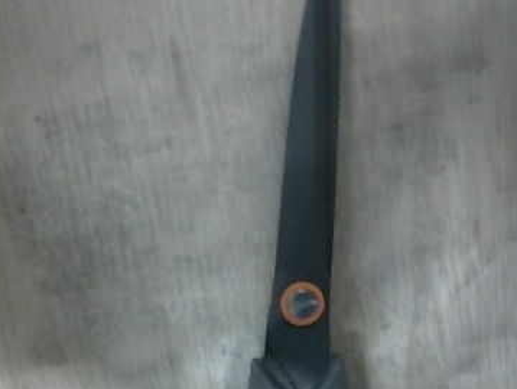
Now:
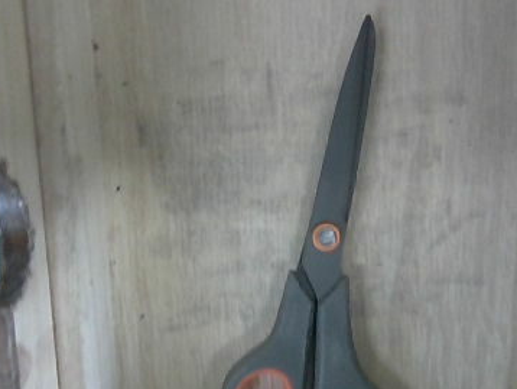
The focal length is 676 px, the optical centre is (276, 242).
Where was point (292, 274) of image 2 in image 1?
[257, 363]
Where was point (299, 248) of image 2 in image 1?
[262, 322]
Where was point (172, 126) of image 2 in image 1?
[32, 159]
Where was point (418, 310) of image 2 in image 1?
[447, 383]
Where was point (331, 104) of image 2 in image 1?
[281, 94]
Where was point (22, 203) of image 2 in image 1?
out of view
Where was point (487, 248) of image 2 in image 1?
out of view
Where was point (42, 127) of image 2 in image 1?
out of view
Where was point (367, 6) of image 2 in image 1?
out of view
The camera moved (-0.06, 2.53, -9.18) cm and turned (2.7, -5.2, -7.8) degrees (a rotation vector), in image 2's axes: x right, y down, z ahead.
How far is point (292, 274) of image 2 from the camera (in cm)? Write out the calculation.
Same point in image 1: (257, 363)
Lens distortion: small
Without the rotation = (257, 363) rotated by (-2.7, 5.2, 7.8) degrees = (300, 397)
Disparity in y = 397 − 274 = 123 px
Pixels from centre = 397 − 242 = 155 px
Depth = (focal length × move down − pixels from centre × move ahead) ÷ disparity = (676 × 2.53 − 155 × (-9.18)) ÷ 123 = (1710.28 − (-1422.9)) ÷ 123 = 3133.18 ÷ 123 = 25.5 cm
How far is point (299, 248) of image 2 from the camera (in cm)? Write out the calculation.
Same point in image 1: (262, 322)
Lens distortion: small
Without the rotation = (262, 322) rotated by (-2.7, 5.2, 7.8) degrees = (310, 356)
Disparity in y = 356 − 248 = 108 px
Pixels from centre = 356 − 242 = 114 px
Depth = (focal length × move down − pixels from centre × move ahead) ÷ disparity = (676 × 2.53 − 114 × (-9.18)) ÷ 108 = (1710.28 − (-1046.52)) ÷ 108 = 2756.8 ÷ 108 = 25.5 cm
